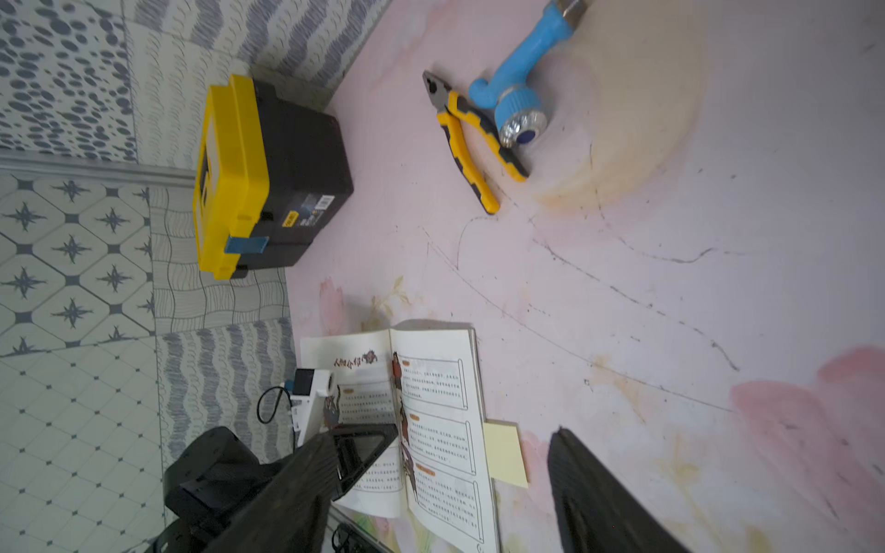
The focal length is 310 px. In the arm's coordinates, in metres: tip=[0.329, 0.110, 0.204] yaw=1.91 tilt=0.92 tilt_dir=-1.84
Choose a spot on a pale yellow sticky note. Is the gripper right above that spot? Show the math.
Pale yellow sticky note: at (502, 438)
Spot straight below the gripper: (631, 351)
Error right in the image ≈ -0.114 m
Error up in the image ≈ -0.101 m
Image right, in the arm's axes = (cos(yaw), sin(yaw)) = (cos(1.91), sin(1.91)) = (-0.333, 0.943)
Image up, in the arm's axes = (-sin(yaw), cos(yaw)) = (-0.943, -0.333)
Move = error right * image right + error up * image up = -0.114 * (-0.333, 0.943) + (-0.101) * (-0.943, -0.333) = (0.133, -0.074) m
Target = tip + move = (0.329, 0.110) + (0.133, -0.074) = (0.462, 0.036) m
Length of the move = sqrt(0.133^2 + (-0.074)^2) = 0.152 m
Lined up (within 0.02 m)? 0.152 >= 0.02, so no
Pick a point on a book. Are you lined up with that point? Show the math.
Book: at (407, 375)
Spot straight below the gripper: (631, 351)
Error right in the image ≈ -0.270 m
Error up in the image ≈ -0.078 m
Image right, in the arm's axes = (cos(yaw), sin(yaw)) = (cos(1.91), sin(1.91)) = (-0.333, 0.943)
Image up, in the arm's axes = (-sin(yaw), cos(yaw)) = (-0.943, -0.333)
Move = error right * image right + error up * image up = -0.270 * (-0.333, 0.943) + (-0.078) * (-0.943, -0.333) = (0.163, -0.229) m
Target = tip + move = (0.329, 0.110) + (0.163, -0.229) = (0.492, -0.119) m
Length of the move = sqrt(0.163^2 + (-0.229)^2) = 0.281 m
Lined up (within 0.02 m)? 0.281 >= 0.02, so no
